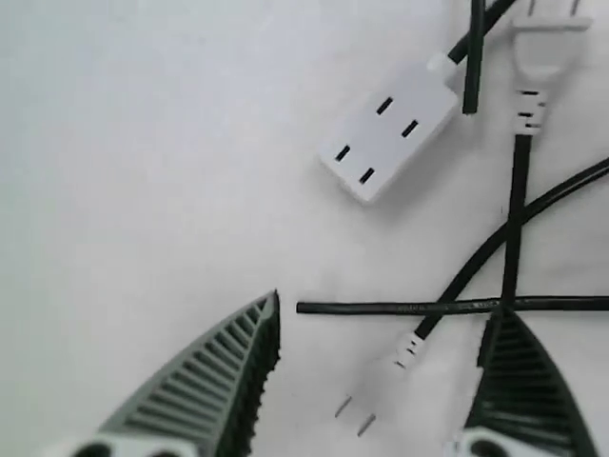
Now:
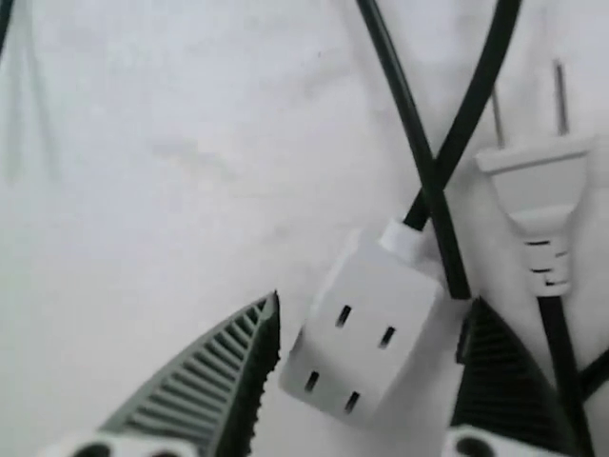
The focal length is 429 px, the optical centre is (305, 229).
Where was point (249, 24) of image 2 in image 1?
out of view
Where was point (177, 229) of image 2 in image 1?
[253, 43]
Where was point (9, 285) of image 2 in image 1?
[81, 61]
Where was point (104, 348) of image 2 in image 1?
[151, 134]
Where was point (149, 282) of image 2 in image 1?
[213, 83]
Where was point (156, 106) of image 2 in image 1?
out of view
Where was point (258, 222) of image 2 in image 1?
[322, 51]
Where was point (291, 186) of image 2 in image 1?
[359, 27]
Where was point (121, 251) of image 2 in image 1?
[198, 52]
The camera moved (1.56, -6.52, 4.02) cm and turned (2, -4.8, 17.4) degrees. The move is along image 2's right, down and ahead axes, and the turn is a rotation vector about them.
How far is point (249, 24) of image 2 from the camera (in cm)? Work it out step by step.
In image 1: out of view, so can't triangulate
Estimated depth ≈ 12.2 cm
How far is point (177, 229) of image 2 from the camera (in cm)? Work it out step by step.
In image 1: (253, 43)
Lens distortion: small
Corrected for the turn = (253, 43) rotated by (-2, 4.8, -17.4) degrees = (240, 80)
Parallax in y = 80 − 229 = -149 px
Pixels from centre = 80 − 229 = -149 px
Depth = (focal length × move down − pixels from centre × move ahead) / parallax = (429 × (-6.52) − (-149) × 4.02) / (-149) = (-2797.08 − (-598.98)) / (-149) = -2198.1 / (-149) = 14.8 cm
